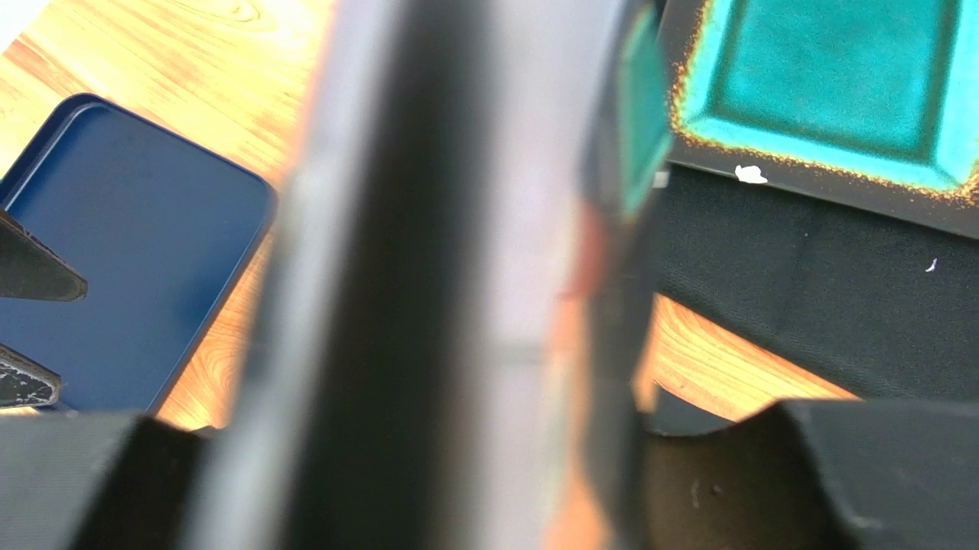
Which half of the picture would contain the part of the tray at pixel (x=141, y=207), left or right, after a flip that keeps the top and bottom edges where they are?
Right

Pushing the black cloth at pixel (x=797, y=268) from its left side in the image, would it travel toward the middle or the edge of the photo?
The edge

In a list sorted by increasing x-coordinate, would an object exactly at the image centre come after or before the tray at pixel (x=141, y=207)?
After

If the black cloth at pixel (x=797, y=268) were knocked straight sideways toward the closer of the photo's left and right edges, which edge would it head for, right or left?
Right

